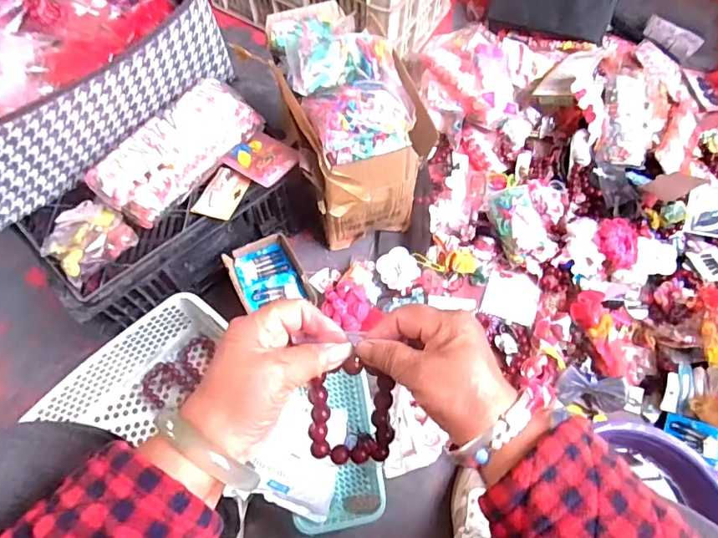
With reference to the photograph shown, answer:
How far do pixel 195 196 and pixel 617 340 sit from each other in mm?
746

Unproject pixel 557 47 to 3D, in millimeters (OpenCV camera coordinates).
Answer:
(468, -520, 1090)

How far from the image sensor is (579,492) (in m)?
0.250

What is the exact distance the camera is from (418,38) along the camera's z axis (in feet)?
3.603

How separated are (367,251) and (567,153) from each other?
0.436 metres

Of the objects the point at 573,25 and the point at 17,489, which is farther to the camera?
the point at 573,25

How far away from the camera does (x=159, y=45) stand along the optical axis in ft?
2.068

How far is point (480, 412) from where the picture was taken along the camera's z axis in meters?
0.281

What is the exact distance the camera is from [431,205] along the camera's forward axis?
884 mm

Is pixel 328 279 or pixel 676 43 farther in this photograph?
pixel 676 43

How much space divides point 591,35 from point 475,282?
27.37 inches

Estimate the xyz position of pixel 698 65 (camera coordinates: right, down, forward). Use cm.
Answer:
(84.3, -50.5, 112.5)

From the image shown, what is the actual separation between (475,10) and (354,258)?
2.471 feet

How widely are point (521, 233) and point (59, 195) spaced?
2.373 ft

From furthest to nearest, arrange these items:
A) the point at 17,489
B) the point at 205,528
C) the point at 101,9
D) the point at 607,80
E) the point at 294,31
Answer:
the point at 607,80, the point at 294,31, the point at 101,9, the point at 17,489, the point at 205,528

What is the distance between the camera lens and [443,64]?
964 mm

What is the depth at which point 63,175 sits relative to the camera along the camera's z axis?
0.687 m

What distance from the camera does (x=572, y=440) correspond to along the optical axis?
27.0 cm

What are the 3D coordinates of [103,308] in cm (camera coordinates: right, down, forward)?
(-33.6, 5.3, 66.9)

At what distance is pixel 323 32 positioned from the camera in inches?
30.49

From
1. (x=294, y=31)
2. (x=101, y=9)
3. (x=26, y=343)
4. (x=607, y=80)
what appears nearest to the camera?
(x=101, y=9)

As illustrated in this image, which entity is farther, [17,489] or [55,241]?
[55,241]

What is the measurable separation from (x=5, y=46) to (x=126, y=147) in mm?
162
